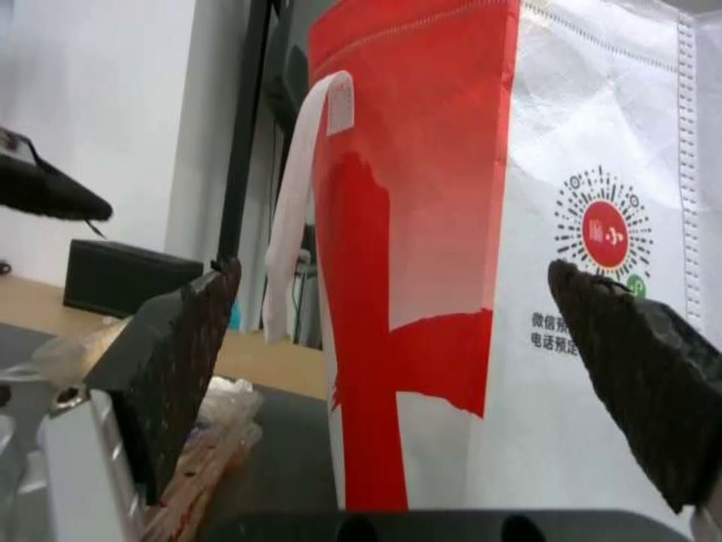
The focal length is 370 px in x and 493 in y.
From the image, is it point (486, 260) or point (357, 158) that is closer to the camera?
point (486, 260)

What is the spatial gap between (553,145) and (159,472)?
168 millimetres

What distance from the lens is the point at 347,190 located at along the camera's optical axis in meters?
0.190

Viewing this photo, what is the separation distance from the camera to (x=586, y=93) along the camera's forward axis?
0.166 m

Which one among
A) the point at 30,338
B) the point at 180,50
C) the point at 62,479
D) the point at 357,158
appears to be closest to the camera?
the point at 62,479

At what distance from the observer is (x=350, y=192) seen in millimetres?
189

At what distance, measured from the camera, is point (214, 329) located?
0.104 meters

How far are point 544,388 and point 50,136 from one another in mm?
1012

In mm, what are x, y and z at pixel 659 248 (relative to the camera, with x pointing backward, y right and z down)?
(-160, 131, -7)

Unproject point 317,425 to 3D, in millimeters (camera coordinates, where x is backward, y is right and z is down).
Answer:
(-446, -54, 142)

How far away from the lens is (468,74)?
165mm

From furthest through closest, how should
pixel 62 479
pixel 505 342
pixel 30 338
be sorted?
pixel 30 338
pixel 505 342
pixel 62 479

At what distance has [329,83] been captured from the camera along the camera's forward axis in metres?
0.202

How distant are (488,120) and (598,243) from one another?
0.201 feet

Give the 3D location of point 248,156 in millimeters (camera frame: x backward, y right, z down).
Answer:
(-920, -286, -216)

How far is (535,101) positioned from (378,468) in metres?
0.145

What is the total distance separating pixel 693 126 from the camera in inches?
6.89

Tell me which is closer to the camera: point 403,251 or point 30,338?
point 403,251

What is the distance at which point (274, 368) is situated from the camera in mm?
613

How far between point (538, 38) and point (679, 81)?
0.079 meters

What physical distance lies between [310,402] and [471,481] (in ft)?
1.270

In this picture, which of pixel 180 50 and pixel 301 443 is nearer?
pixel 301 443

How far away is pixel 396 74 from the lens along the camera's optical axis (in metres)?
0.179
